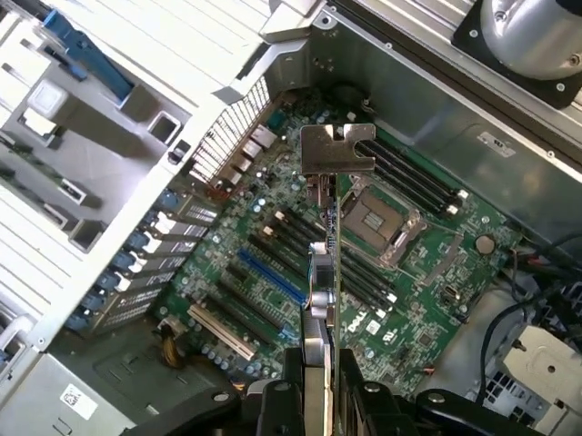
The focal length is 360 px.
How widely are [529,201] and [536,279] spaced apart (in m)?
0.111

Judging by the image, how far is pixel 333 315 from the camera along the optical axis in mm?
134

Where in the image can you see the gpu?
[324, 272]

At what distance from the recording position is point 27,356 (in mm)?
253

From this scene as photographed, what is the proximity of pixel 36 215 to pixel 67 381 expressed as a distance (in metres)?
0.274

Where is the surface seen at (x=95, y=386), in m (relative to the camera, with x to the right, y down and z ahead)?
(-0.142, 0.120, 0.258)

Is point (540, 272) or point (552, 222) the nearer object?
point (552, 222)

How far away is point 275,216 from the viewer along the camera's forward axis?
0.390m

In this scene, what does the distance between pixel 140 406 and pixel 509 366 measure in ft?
0.977

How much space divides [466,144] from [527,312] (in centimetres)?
19.8

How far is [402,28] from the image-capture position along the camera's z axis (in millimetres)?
440

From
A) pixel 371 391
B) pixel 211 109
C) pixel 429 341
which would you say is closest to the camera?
pixel 371 391

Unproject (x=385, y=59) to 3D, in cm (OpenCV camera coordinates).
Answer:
(7.2, -12.3, 26.9)

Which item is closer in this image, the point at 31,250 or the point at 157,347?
the point at 157,347

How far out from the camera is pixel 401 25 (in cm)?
44.0

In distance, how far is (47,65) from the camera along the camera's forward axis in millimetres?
452

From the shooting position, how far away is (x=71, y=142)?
0.437m

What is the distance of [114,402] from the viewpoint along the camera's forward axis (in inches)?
10.05
